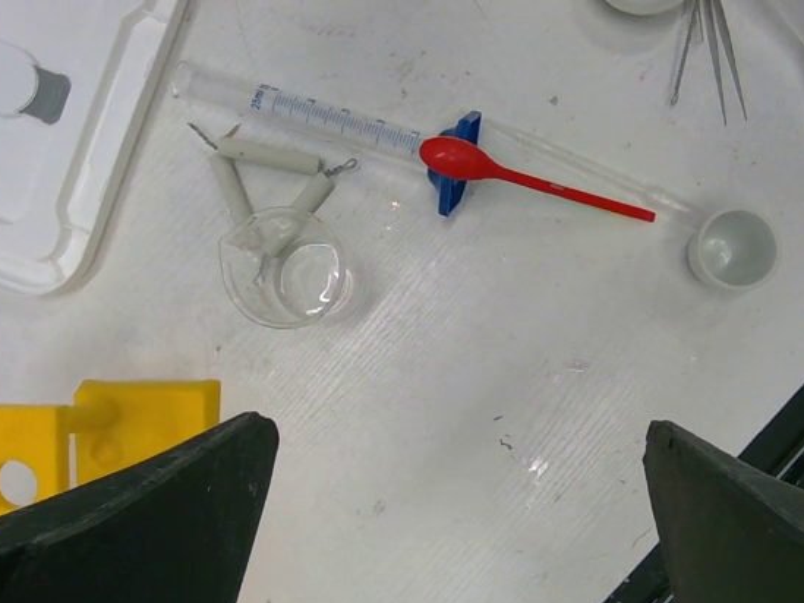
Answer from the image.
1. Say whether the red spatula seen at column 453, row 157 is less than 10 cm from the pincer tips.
Nope.
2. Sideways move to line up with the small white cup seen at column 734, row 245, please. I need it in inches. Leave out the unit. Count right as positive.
+6.0
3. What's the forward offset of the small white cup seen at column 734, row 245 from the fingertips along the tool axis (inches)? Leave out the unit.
8.0
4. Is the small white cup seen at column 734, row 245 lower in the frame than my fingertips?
Nope.
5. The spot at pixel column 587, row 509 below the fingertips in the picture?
Yep.
